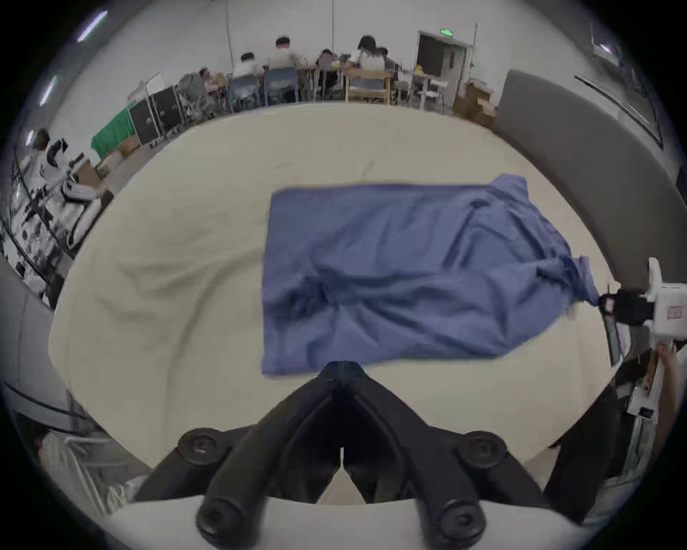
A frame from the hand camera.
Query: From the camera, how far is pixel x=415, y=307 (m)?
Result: 0.229
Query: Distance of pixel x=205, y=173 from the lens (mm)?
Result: 424
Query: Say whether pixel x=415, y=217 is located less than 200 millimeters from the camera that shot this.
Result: No
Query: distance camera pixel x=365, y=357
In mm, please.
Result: 199
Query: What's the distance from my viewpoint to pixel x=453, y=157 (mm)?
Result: 495
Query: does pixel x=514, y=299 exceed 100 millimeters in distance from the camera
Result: Yes
